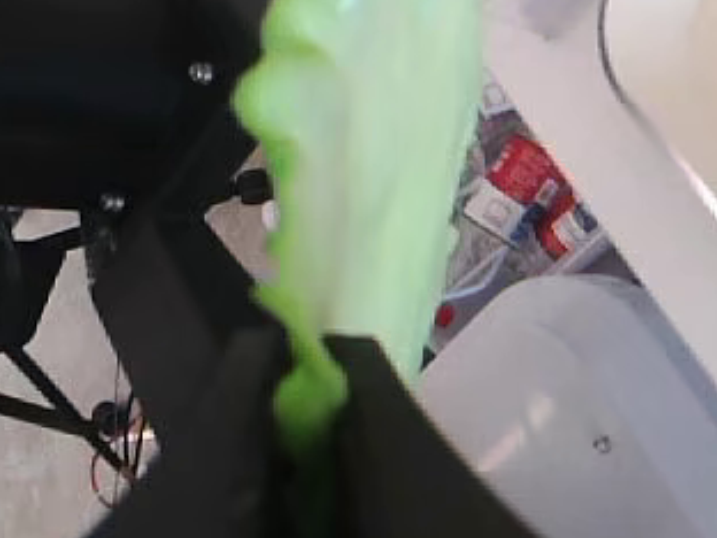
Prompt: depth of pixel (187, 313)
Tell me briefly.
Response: Roughly 44.1 cm.

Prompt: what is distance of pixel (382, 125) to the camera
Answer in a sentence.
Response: Pixel (382, 125) sits about 12.6 cm away.

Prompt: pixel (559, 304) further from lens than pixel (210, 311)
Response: Yes.

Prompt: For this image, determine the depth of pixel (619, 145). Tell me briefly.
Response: Somewhere near 30.4 cm.

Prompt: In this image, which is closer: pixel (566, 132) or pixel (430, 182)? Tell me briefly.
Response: Looks like pixel (430, 182).

